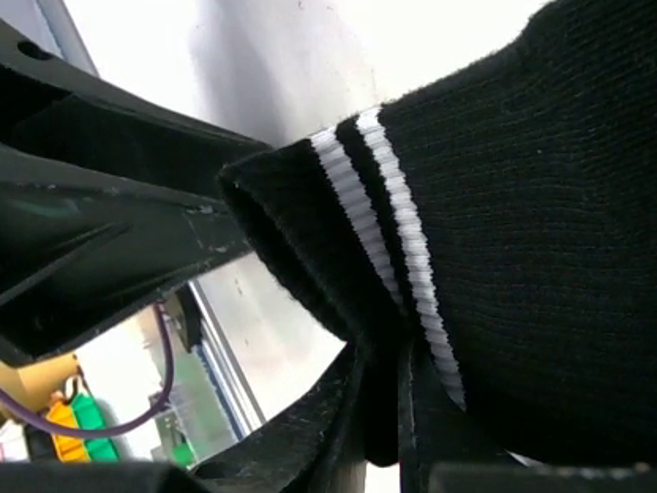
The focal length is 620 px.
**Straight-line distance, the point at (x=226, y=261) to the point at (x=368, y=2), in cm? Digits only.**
8.7

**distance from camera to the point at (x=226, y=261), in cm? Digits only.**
18.2

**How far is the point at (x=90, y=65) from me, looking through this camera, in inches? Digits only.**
20.1

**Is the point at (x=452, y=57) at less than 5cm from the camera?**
no

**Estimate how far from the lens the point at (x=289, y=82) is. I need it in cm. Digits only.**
17.2

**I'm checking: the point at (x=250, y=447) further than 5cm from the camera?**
yes

